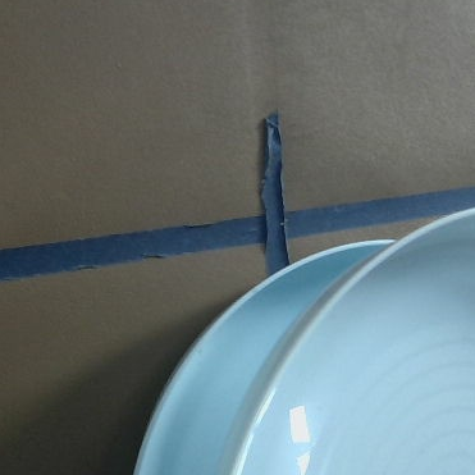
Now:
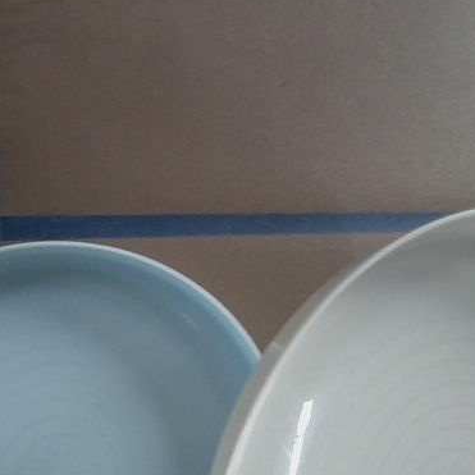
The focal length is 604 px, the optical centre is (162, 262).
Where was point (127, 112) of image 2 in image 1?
[403, 81]
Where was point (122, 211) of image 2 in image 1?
[400, 194]
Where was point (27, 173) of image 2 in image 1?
[311, 161]
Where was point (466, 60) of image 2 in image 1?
out of view
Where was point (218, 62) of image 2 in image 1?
out of view
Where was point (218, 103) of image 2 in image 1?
out of view
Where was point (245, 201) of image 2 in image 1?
out of view
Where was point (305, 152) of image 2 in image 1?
out of view
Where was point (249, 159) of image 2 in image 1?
out of view
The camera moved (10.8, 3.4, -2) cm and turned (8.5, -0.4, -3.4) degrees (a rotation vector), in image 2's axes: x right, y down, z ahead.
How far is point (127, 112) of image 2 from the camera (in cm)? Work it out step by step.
In image 1: (403, 81)
Lens distortion: small
Without the rotation = (403, 81) rotated by (-8.5, 0.4, 3.4) degrees = (408, 189)
Disparity in x = 408 - 127 = 281 px
Pixels from centre = 408 - 162 = 246 px
Depth = (focal length * move right - pixels from centre * move ahead) / disparity = (604 * 10.8 - 246 * (-2)) / 281 = (6523.2 - (-492)) / 281 = 7015.2 / 281 = 25.0 cm
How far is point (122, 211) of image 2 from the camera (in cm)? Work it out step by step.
In image 1: (400, 194)
Lens distortion: small
Without the rotation = (400, 194) rotated by (-8.5, 0.4, 3.4) degrees = (405, 298)
Disparity in x = 405 - 122 = 283 px
Pixels from centre = 405 - 162 = 243 px
Depth = (focal length * move right - pixels from centre * move ahead) / disparity = (604 * 10.8 - 243 * (-2)) / 283 = (6523.2 - (-486)) / 283 = 7009.2 / 283 = 24.8 cm
